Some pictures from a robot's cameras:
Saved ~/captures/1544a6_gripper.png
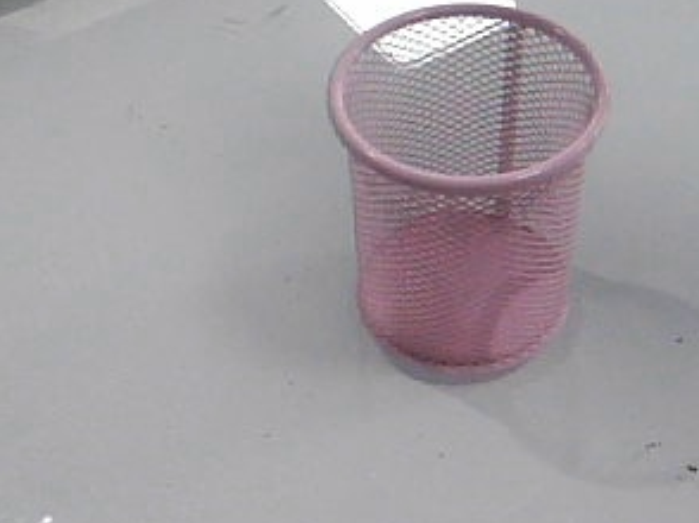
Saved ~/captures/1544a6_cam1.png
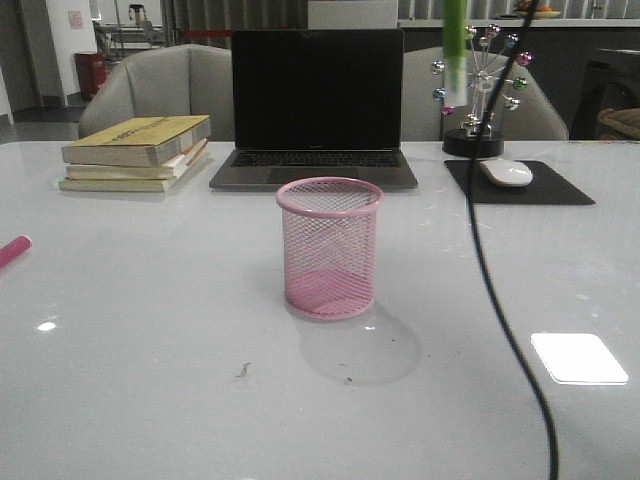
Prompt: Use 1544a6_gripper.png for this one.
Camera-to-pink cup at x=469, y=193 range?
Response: 34.2 cm.

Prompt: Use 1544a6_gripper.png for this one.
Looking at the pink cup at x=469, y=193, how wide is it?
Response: 7.2 cm.

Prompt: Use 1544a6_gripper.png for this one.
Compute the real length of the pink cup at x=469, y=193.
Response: 13.0 cm.

